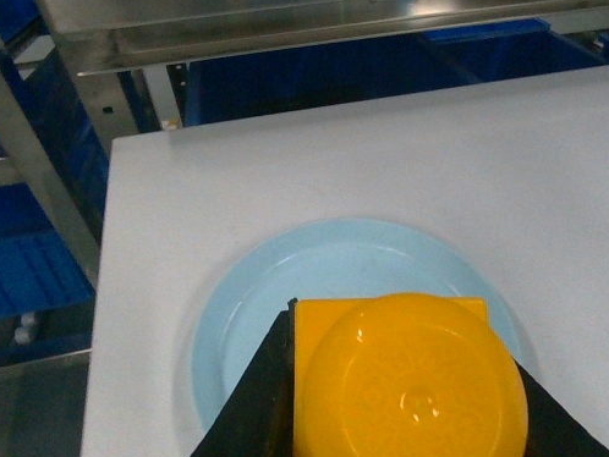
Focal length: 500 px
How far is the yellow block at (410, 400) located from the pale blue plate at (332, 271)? Best guess: 257 millimetres.
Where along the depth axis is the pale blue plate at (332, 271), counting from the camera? Somewhere near 319 millimetres.
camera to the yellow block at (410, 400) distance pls Depth: 63 millimetres.
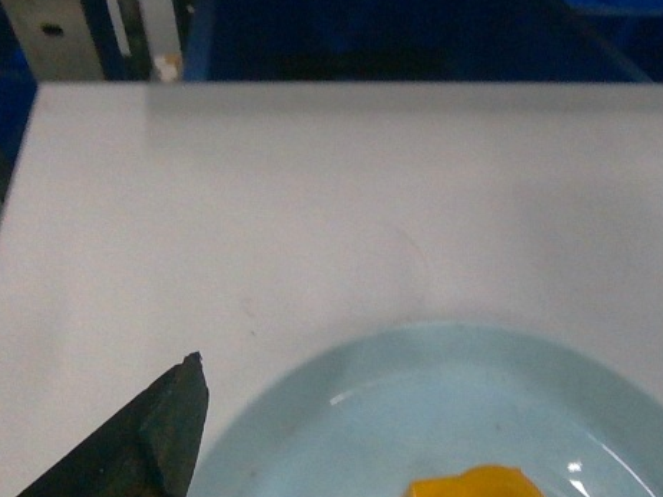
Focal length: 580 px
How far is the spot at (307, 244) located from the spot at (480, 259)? Best guess: 72 millimetres.
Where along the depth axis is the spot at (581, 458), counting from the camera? Somewhere near 183 millimetres.
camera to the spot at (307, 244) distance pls Depth: 241 millimetres.
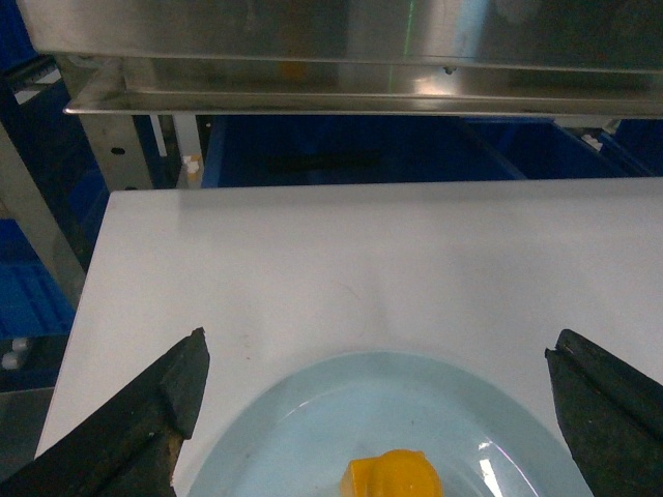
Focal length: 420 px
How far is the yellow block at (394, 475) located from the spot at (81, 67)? Best guess: 346 millimetres.
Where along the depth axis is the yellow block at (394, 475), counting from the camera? Somewhere near 141 millimetres.
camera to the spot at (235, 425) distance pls Depth: 185 millimetres.
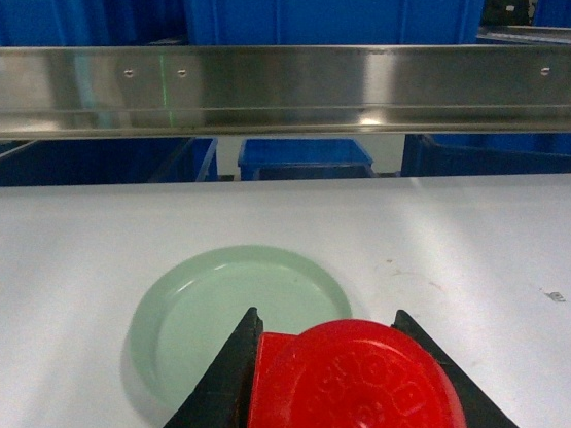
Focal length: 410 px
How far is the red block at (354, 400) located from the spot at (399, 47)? Best guess: 448 millimetres.
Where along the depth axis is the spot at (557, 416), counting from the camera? Somewhere near 290 millimetres.
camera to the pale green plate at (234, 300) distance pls Depth: 371 millimetres.
